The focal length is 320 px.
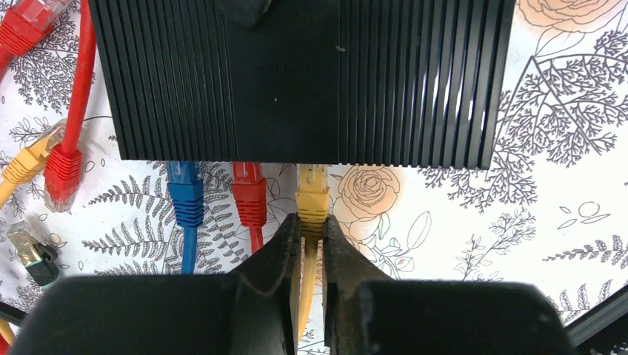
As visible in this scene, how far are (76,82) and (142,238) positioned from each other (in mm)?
85

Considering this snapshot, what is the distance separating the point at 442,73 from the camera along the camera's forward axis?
0.098m

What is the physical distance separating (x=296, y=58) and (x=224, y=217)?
3.66 inches

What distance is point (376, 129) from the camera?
107 millimetres

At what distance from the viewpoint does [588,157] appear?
0.407 ft

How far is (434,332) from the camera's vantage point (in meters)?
0.031

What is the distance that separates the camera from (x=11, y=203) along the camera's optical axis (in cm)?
18.4

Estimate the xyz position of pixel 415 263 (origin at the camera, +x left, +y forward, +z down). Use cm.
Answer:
(-4.8, 15.2, 4.0)

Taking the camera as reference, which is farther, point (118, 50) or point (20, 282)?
point (20, 282)

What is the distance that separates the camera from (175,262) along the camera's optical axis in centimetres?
17.7

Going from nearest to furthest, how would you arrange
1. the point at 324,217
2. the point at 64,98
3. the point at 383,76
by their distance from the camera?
the point at 383,76 → the point at 324,217 → the point at 64,98

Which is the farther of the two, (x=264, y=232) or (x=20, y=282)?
(x=20, y=282)

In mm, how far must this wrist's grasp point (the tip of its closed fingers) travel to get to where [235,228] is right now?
42

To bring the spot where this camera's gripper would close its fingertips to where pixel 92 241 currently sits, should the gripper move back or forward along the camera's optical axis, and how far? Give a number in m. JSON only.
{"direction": "forward", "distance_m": 0.034}

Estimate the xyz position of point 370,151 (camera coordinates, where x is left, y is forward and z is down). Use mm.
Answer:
(-19, 110, -10)

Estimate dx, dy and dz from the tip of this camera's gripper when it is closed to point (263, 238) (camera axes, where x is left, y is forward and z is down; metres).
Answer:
(0.024, 0.012, 0.010)

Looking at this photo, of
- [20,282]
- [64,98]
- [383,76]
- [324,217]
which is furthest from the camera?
[20,282]

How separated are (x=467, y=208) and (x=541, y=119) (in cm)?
4.5

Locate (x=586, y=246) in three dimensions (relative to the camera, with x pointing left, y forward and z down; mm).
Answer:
(-116, 135, 28)

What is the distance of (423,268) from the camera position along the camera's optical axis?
15.2 centimetres

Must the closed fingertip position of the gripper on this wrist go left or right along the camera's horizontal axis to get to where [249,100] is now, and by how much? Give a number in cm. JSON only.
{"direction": "left", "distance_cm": 2.0}

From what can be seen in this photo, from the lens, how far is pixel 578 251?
0.137m

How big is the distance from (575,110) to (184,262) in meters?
0.183

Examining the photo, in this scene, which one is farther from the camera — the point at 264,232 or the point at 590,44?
the point at 264,232

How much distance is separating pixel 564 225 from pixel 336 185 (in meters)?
0.099

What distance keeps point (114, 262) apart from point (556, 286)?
23.2 cm

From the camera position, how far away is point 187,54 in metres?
0.105
